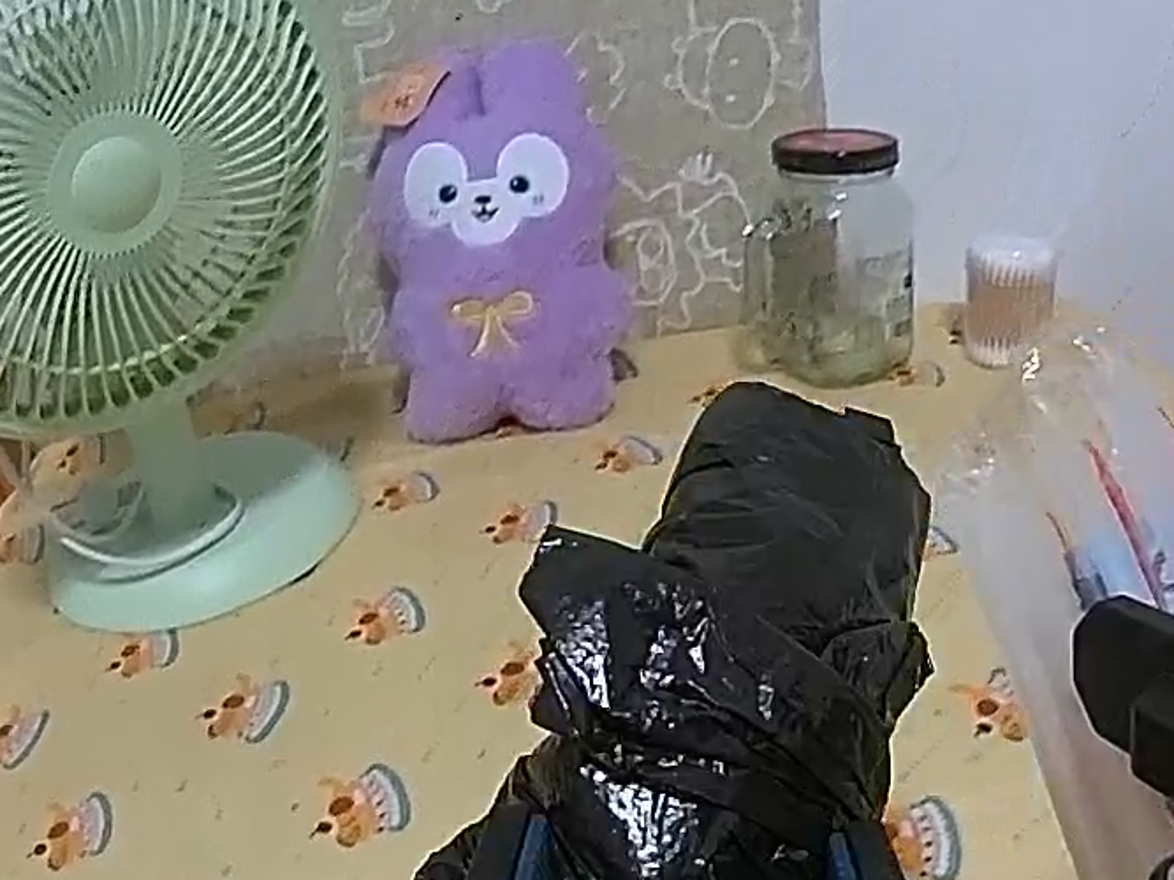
Put a dot at the midpoint of the purple plush at <513, 310> and the green desk fan at <83, 127>: is the purple plush at <513, 310> to the dot's left or right?
right
If they were matching objects, which would take up more pixels in this wrist-camera shot, the green desk fan at <83, 127> or the purple plush at <513, 310>?
the green desk fan
With y measured downward from the top of the image, whose center has the lower y number, the green desk fan at <83, 127> or the purple plush at <513, 310>?
the green desk fan
If a laser pointer held at the green desk fan at <83, 127> put its dot on the purple plush at <513, 310>, in which direction across the image was it shining, left or right?
right
If a portrait-mode effect kept the foreground crisp and blurred the background, which of the purple plush at <513, 310> or the green desk fan at <83, 127> would end up blurrier?
the purple plush
